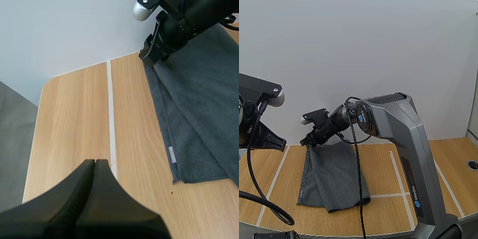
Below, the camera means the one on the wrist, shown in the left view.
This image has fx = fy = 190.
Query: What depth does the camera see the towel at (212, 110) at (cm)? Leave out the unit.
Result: 37.6
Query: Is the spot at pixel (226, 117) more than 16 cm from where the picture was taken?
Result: Yes.
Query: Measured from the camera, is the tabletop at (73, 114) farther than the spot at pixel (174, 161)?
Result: Yes.
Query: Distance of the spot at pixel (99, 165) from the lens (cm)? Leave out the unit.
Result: 11.7
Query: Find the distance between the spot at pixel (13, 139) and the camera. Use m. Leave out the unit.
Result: 1.471
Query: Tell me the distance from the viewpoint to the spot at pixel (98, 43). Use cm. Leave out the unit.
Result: 48.3
